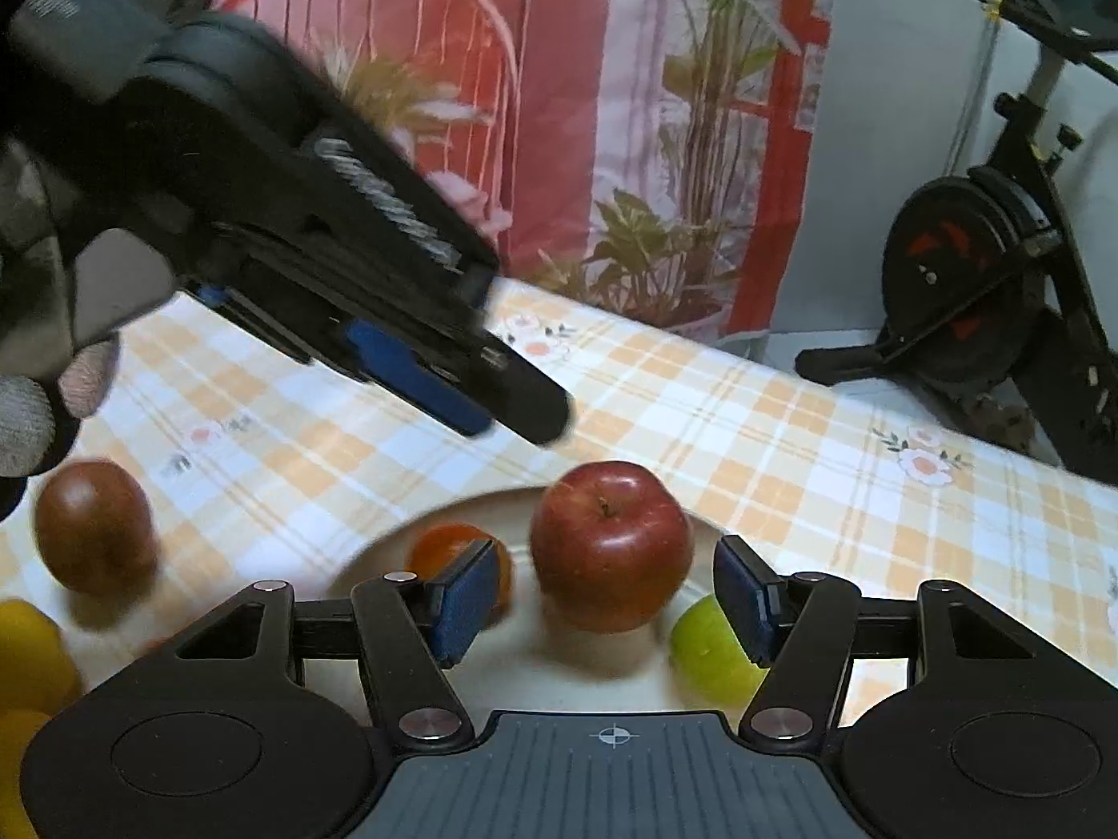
Would you say the red apple at [610, 540] is wider than 0.08 meters? (yes/no)
no

From this vantage point, how far off is the beige plate? I need it in metres. Answer in a sentence.
The beige plate is at a depth of 0.211 meters.

